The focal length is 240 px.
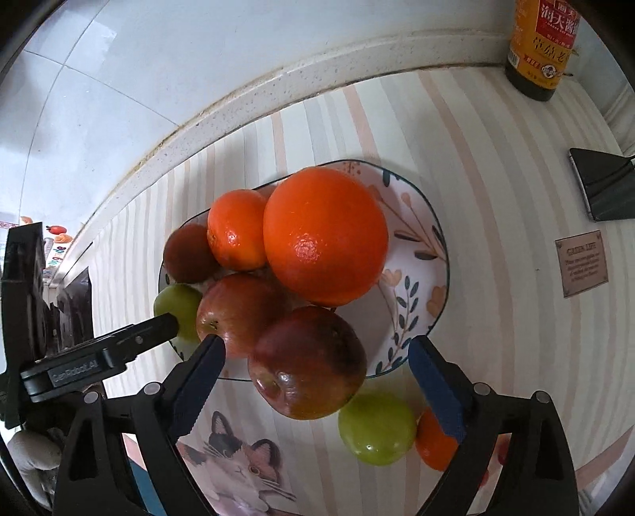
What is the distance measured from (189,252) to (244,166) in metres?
0.111

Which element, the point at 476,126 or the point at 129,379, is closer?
the point at 476,126

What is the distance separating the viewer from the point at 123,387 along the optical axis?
1.037 ft

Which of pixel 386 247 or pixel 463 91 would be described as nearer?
pixel 386 247

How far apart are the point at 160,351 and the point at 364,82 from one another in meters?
0.402

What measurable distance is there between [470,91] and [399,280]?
207 mm

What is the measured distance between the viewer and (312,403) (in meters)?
0.109

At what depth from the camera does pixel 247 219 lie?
15.7cm

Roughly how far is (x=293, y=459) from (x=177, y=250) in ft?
0.740

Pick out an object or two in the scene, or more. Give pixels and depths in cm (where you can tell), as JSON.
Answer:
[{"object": "dark red apple", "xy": [308, 363], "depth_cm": 10.9}, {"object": "dark stand", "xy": [603, 191]}, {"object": "green apple", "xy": [177, 304], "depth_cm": 18.1}, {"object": "floral plate", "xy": [429, 286], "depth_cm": 14.8}, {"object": "small orange", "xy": [435, 443], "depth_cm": 11.4}, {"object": "sauce bottle", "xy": [542, 48]}]

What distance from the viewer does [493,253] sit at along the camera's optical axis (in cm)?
14.9

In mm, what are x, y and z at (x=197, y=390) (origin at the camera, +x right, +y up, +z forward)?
(-46, -47, 79)

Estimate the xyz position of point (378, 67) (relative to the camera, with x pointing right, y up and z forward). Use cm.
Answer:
(6.4, 20.6, 18.1)

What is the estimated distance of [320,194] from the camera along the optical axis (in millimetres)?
118

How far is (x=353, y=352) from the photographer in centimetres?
12.0

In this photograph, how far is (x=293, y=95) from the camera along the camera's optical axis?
213 mm

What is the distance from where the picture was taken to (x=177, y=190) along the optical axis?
0.278 meters
